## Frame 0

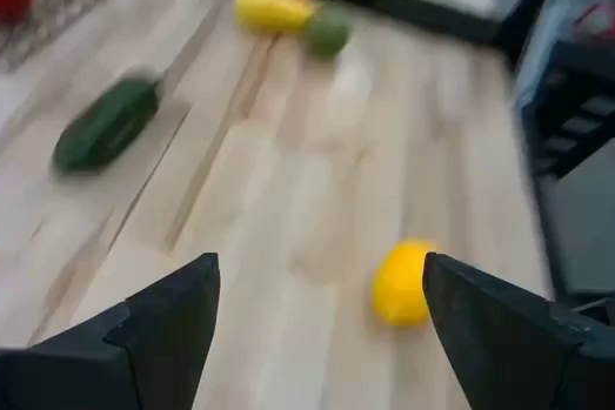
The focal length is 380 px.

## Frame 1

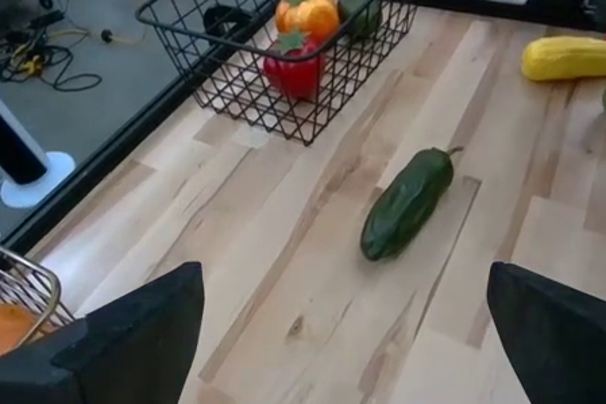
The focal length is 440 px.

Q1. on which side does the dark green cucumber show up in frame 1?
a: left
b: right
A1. b

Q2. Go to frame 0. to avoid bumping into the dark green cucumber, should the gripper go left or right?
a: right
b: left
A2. a

